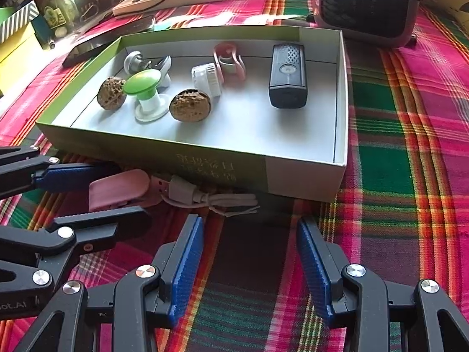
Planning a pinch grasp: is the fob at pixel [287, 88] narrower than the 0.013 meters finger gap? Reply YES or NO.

NO

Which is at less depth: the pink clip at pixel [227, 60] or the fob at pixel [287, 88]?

the fob

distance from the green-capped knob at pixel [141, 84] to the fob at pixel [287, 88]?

around 0.109 meters

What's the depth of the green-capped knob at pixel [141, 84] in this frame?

around 0.179 meters

